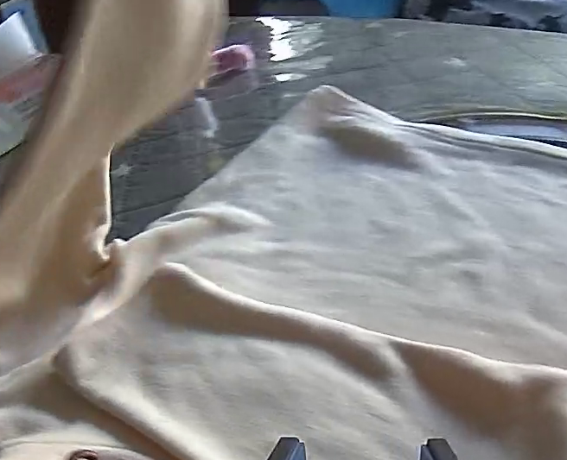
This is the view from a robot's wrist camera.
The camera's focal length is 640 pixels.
Operator: Where along the depth axis is pixel [304, 201], counting from the camera?
Robot: 36.5 cm.
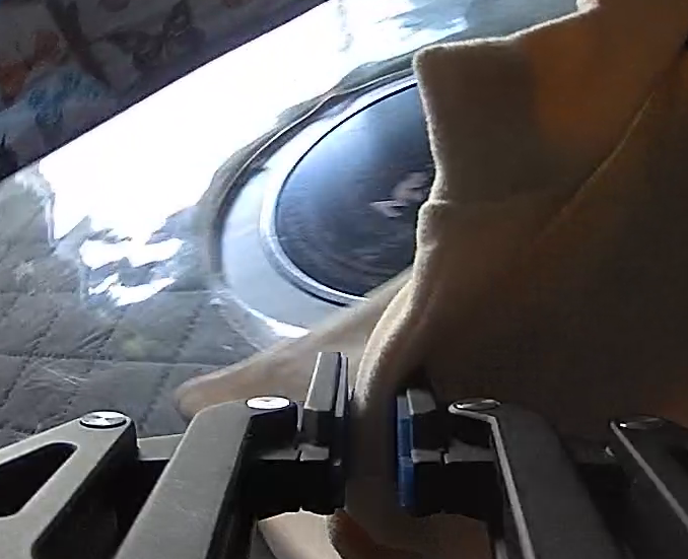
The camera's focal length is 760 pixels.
Operator: Where along the depth axis is pixel [241, 61], counting from the camera?
Robot: 66.8 cm.
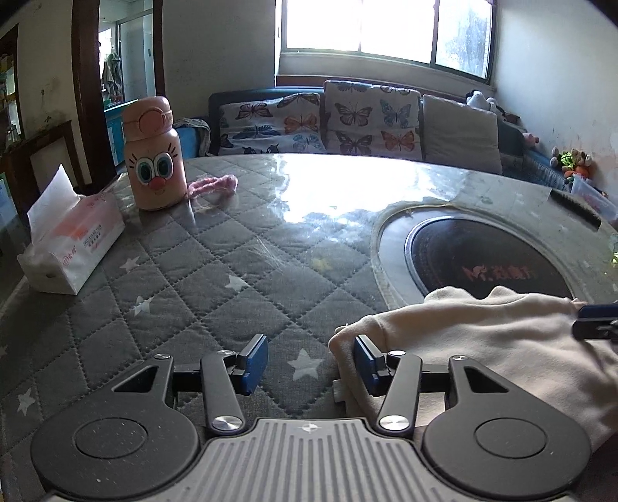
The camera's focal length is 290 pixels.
Operator: Where along the depth axis is pixel [240, 151], counting from the camera?
Robot: 144.2 cm.
